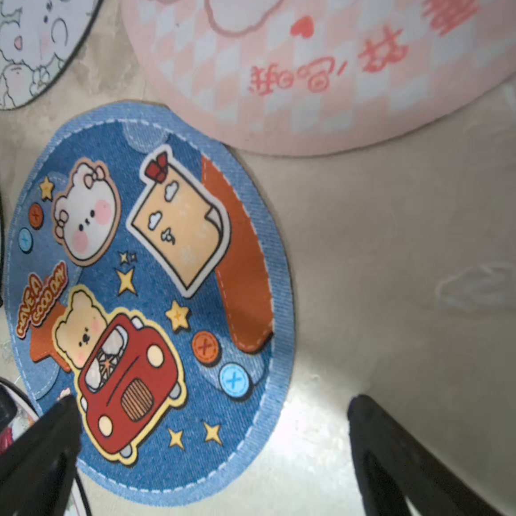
**Question:** What left/right and up/down correction puts the blue coaster near (147, 290) dead ahead of the jaws?
1) 34 mm left, 5 mm up
2) 34 mm right, 5 mm up
**Answer:** 1) 34 mm left, 5 mm up

**Question:** Along the viewing direction, how far away is the blue coaster near (147, 290)?
1) 145 mm
2) 285 mm
**Answer:** 1) 145 mm

